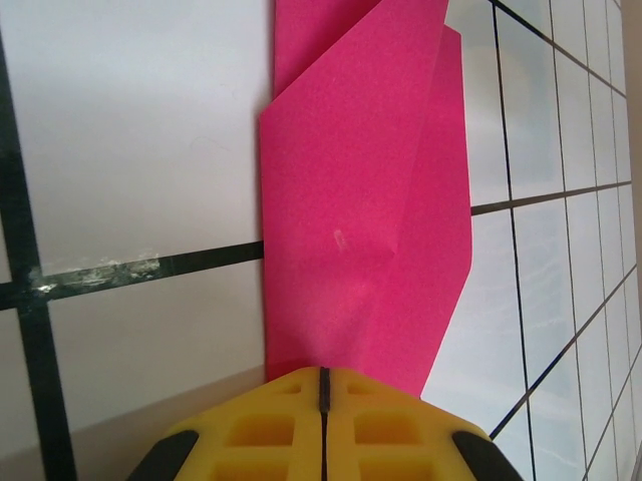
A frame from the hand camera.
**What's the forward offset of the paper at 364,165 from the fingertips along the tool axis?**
It's 3.4 cm.

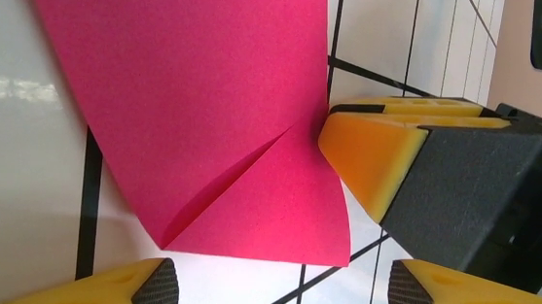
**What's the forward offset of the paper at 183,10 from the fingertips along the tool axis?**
It's 2.7 cm.

